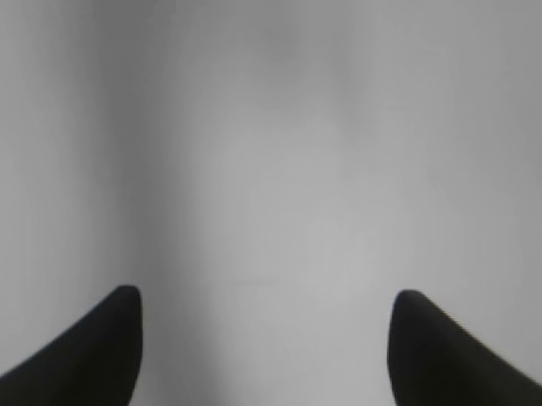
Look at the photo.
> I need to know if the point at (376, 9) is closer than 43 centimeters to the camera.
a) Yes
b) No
a) Yes
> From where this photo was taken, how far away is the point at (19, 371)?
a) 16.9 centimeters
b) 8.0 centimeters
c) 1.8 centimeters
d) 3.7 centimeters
b) 8.0 centimeters
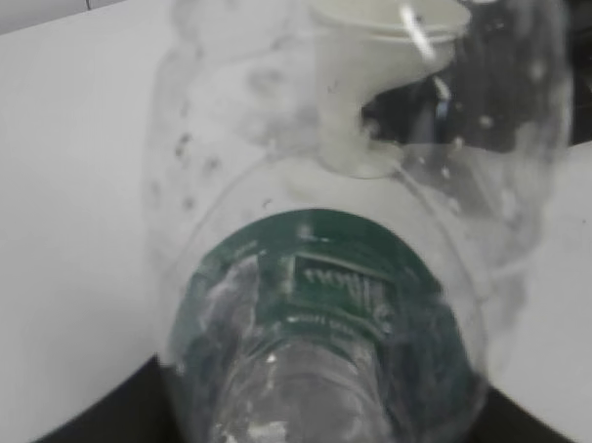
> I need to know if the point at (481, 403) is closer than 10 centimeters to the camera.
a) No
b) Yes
b) Yes
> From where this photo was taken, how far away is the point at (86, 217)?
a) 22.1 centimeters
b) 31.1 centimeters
a) 22.1 centimeters
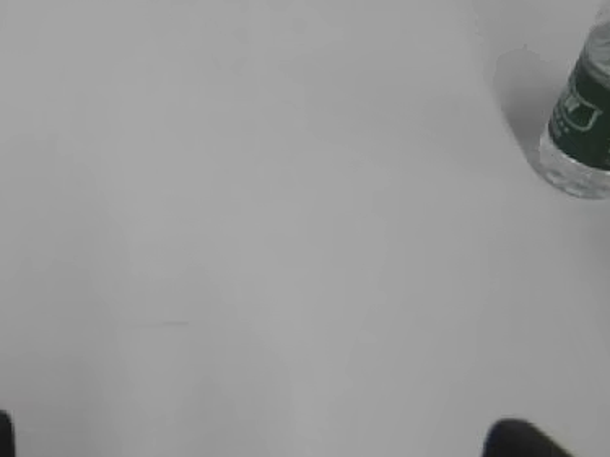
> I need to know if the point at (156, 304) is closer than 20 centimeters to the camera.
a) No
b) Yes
a) No
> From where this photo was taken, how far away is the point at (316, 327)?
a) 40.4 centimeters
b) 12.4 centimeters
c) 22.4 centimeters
a) 40.4 centimeters
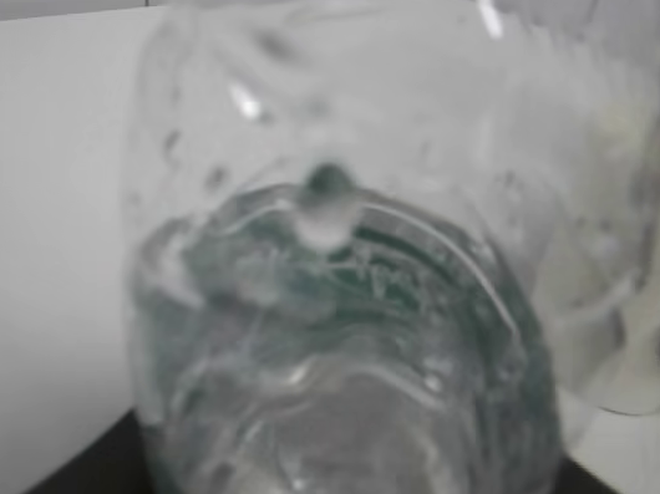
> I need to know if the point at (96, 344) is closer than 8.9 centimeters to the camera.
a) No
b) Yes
a) No
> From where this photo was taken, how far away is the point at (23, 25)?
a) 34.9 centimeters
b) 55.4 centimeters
a) 34.9 centimeters
